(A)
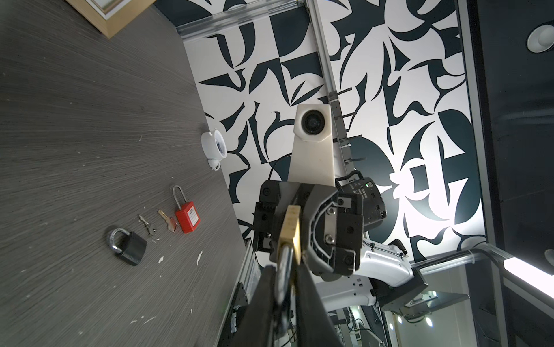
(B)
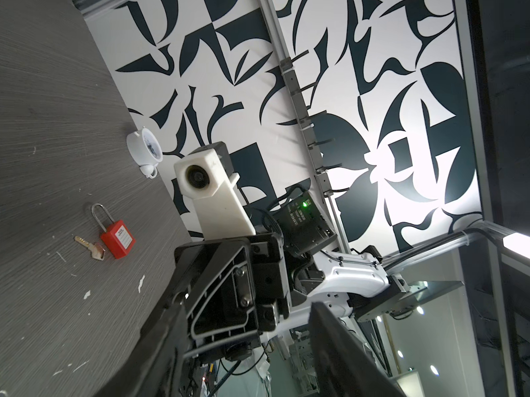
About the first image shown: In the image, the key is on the left.
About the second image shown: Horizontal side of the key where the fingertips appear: right
